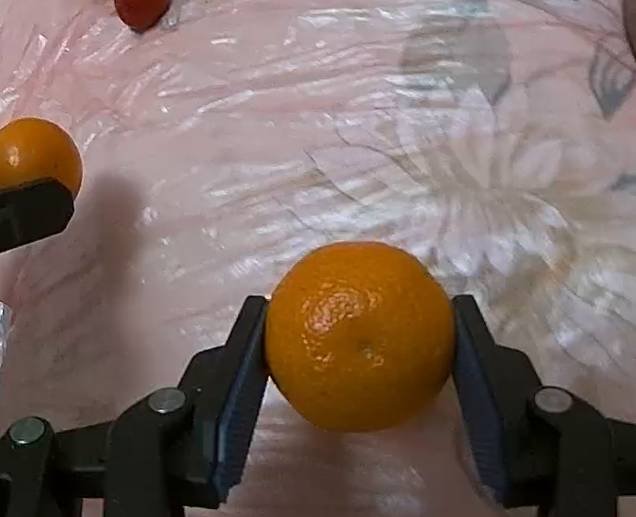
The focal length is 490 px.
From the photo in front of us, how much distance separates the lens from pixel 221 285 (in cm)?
17.3

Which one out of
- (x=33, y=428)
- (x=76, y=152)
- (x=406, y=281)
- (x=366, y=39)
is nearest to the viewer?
(x=33, y=428)

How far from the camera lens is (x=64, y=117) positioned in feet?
0.778

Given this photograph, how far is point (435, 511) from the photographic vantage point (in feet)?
0.423

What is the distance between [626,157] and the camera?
0.489ft

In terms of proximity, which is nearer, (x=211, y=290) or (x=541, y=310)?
(x=541, y=310)

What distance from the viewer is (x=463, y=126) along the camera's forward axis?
6.52 inches

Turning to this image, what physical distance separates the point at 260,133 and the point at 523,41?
0.114 meters

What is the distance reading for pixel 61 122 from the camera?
0.236m

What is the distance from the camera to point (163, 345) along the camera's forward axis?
0.172 meters

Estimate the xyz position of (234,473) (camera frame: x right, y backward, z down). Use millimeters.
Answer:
(-15, -81, 39)

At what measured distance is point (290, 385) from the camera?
10.5 centimetres

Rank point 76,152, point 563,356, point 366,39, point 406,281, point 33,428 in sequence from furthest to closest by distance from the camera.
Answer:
point 366,39 > point 76,152 > point 563,356 > point 406,281 > point 33,428

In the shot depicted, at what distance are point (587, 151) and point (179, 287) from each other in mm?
157

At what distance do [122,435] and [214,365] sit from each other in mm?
26

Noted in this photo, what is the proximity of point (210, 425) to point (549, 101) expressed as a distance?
6.23 inches

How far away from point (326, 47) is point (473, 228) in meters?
0.102

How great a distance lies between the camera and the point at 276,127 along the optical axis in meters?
0.188

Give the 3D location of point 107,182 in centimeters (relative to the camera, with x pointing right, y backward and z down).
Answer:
(-9.7, -20.9, -3.2)

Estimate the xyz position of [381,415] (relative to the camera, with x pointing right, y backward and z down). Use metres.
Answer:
(0.013, -0.102, 0.035)

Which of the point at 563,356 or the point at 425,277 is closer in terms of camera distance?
the point at 425,277

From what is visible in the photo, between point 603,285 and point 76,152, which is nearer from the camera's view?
point 603,285

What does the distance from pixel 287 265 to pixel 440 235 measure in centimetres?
5.3
